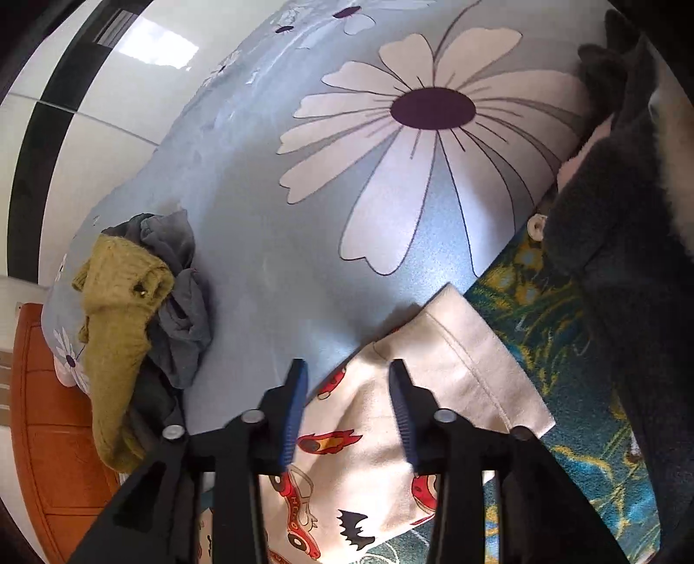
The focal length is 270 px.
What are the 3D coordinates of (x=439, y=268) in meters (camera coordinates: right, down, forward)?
(0.043, -0.014, 0.117)

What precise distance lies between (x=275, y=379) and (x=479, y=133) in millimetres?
174

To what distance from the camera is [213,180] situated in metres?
0.246

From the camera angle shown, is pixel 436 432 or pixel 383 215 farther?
pixel 383 215

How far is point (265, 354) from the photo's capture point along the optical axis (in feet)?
0.522

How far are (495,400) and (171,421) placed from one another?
0.282m

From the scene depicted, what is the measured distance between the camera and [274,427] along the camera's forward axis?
0.076m

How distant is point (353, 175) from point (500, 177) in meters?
0.076

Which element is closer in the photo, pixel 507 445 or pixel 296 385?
pixel 507 445

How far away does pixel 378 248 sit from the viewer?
123 millimetres

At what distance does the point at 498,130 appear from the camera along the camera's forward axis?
91 millimetres

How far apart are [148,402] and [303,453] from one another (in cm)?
16.5

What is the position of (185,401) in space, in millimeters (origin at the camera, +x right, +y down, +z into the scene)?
(-164, 104, 222)

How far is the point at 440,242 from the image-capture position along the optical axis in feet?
0.368

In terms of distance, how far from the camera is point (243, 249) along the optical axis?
18.7 cm

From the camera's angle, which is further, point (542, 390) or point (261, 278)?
point (261, 278)

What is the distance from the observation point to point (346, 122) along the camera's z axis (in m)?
0.143
